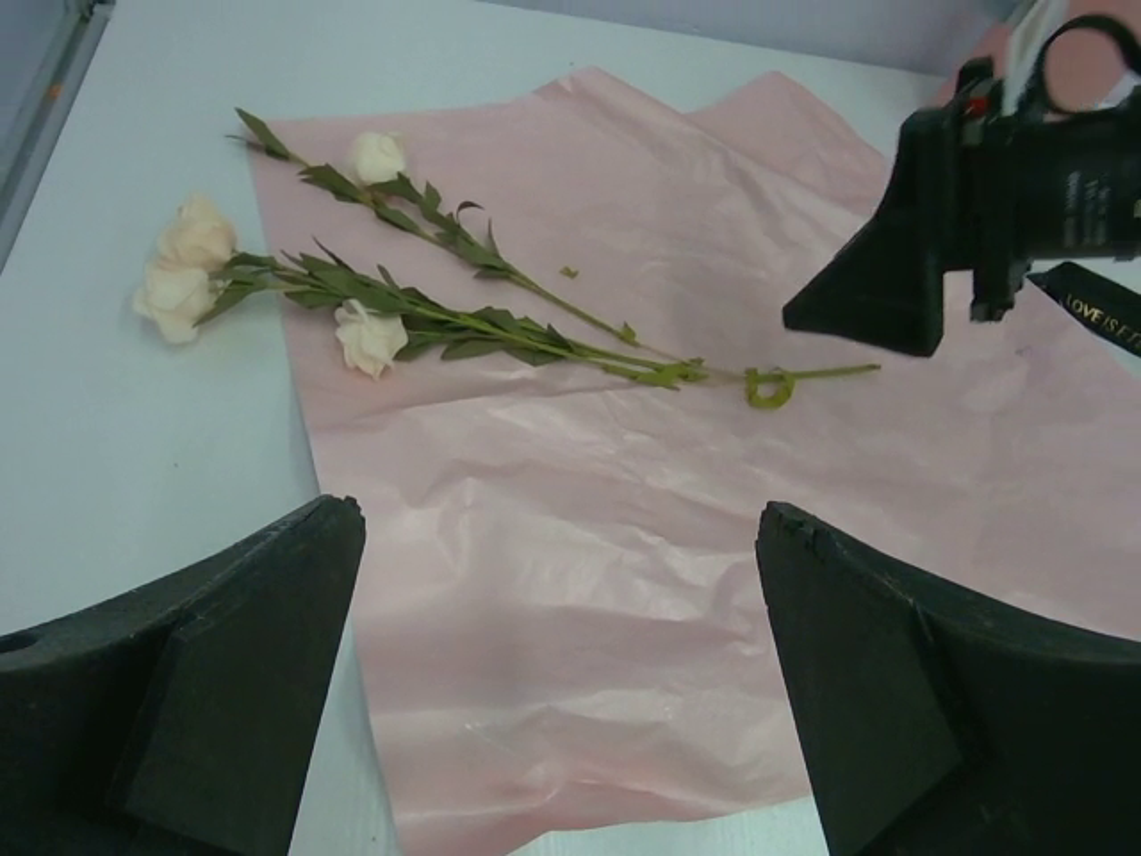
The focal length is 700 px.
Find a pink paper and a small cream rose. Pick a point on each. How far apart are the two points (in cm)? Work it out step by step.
Pink paper: pixel (564, 642), depth ~ 35.7 cm
Small cream rose: pixel (200, 239), depth ~ 40.1 cm
Difference in the image plane ~ 30.4 cm
Depth difference = 40.1 - 35.7 = 4.4 cm
Straight-line distance = sqrt(difference in the image plane**2 + depth difference**2) = sqrt(30.4**2 + 4.4**2) = 30.7 cm
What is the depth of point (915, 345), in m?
0.308
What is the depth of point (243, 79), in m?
0.522
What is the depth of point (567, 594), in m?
0.372
